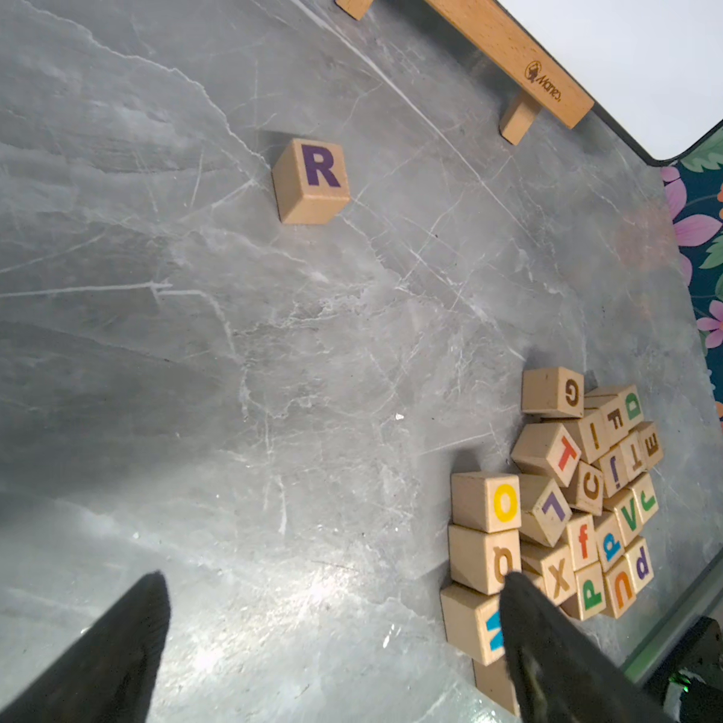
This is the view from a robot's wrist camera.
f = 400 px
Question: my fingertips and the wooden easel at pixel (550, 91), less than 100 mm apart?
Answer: nope

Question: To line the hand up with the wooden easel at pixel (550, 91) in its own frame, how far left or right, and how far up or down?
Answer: right by 147 mm, then up by 120 mm

